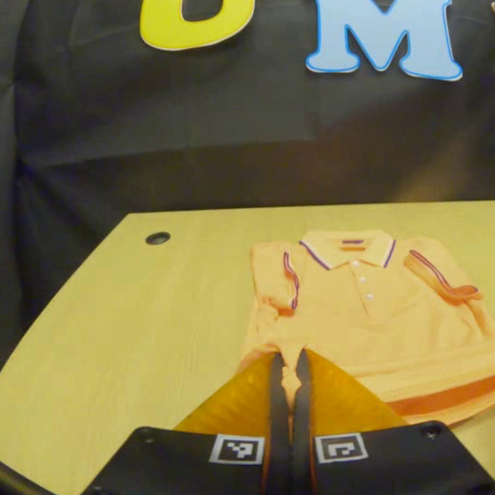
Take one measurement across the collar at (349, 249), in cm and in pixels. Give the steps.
Physical size ≈ 16.2 cm
Edges: (309, 250), (393, 249)
Size in pixels = √((393 − 309)² + (250 − 249)²) = 84 px
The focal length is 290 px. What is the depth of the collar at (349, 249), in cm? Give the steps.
Distance from the camera = focal length × physical size ÷ size in pixels = 290 × 16.2 ÷ 84 = 55.9 cm
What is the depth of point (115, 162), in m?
0.674
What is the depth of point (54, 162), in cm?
66.0
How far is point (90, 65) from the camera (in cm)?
55.0
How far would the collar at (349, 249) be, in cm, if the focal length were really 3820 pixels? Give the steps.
Distance from the camera = focal length × physical size ÷ size in pixels = 3820 × 16.2 ÷ 84 = 736.7 cm
